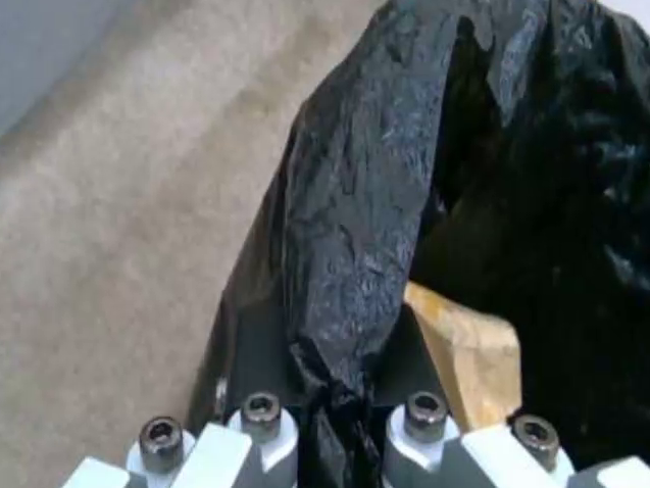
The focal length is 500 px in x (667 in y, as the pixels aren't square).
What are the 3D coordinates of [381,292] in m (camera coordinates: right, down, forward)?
(0.011, 0.008, 0.106)

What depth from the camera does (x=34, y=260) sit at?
0.41 meters

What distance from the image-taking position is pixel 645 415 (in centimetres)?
22.9

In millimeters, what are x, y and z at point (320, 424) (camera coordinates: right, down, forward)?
(-1, 26, 95)

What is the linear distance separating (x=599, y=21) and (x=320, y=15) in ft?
2.00

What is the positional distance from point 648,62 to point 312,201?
5.35 inches

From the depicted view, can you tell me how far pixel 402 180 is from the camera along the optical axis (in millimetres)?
117

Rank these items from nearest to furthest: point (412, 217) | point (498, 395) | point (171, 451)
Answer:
point (171, 451), point (412, 217), point (498, 395)

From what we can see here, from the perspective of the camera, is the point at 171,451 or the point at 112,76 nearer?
the point at 171,451

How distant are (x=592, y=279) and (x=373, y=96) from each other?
0.14m

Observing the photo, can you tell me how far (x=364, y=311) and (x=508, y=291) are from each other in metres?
0.16

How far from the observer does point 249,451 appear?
79 mm

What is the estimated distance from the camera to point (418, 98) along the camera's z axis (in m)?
0.13

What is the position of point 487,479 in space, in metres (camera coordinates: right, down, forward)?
(0.024, 0.026, 0.075)

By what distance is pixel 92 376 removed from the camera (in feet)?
1.28

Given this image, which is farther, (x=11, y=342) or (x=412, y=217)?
(x=11, y=342)

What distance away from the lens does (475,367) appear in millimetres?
237

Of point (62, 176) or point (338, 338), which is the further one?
point (62, 176)

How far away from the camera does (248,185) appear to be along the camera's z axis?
0.55 metres

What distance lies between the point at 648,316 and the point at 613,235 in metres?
0.03

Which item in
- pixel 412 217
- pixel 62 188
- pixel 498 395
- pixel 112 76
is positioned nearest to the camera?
pixel 412 217

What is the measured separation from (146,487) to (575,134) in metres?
0.17

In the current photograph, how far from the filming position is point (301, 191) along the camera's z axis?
114 mm
